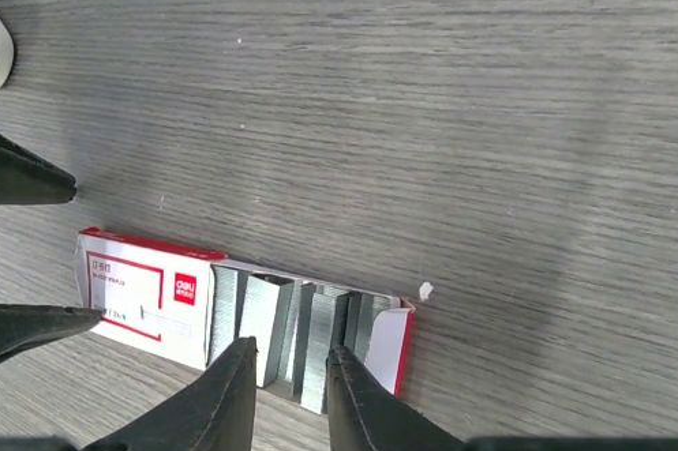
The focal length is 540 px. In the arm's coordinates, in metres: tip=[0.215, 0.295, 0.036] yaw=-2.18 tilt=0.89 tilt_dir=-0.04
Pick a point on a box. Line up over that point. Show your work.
Box: at (175, 301)
Spot straight below the gripper: (317, 344)
Gap right in the image ≈ -0.052 m
Gap up in the image ≈ 0.009 m
Image right, in the arm's axes = (cos(yaw), sin(yaw)) = (cos(-2.18), sin(-2.18)) = (-0.572, -0.820)
Image up, in the arm's axes = (-sin(yaw), cos(yaw)) = (0.820, -0.572)
Move = gap right · image right + gap up · image up = -0.052 · (-0.572, -0.820) + 0.009 · (0.820, -0.572) = (0.037, 0.037) m
Target = tip + move = (0.215, 0.295) + (0.037, 0.037) = (0.252, 0.332) m
Length of the move = √(0.037² + 0.037²) = 0.052 m
Lined up to begin with (within 0.02 m)? 0.052 ≥ 0.02, so no
